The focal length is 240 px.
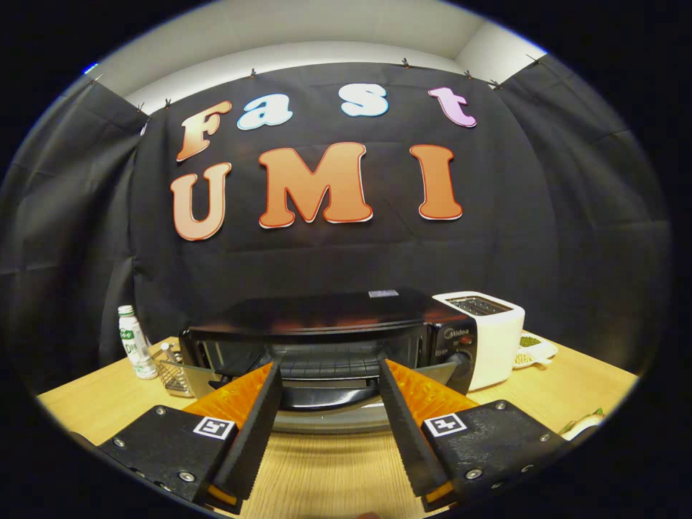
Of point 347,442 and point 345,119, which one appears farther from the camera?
point 345,119

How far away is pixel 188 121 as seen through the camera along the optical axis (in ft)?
2.209

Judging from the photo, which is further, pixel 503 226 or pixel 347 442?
pixel 503 226

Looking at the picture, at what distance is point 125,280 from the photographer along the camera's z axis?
0.596 m

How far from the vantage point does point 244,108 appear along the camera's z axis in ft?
2.210

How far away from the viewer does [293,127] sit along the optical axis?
2.196ft

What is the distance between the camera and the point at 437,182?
67.1cm

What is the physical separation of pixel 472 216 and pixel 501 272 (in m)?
0.233

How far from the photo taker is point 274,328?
8.09 inches

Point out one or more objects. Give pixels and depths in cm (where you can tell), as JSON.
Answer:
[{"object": "white slot toaster", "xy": [490, 335], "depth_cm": 26.2}, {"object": "toaster oven", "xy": [328, 339], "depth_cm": 19.2}, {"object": "small wire basket", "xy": [173, 375]}, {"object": "white bottle", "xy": [135, 342], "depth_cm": 28.1}]

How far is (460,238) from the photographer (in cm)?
66.8

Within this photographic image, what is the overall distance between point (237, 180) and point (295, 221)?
26.1 cm

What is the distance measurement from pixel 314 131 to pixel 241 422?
826mm

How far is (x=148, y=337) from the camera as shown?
0.657m

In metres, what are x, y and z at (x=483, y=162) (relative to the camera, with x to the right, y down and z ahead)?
(0.497, -0.400, 0.674)

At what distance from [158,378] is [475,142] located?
121.6cm

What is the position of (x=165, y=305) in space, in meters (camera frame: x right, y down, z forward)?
(-0.656, 0.186, 0.663)

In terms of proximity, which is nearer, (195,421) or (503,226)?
(195,421)
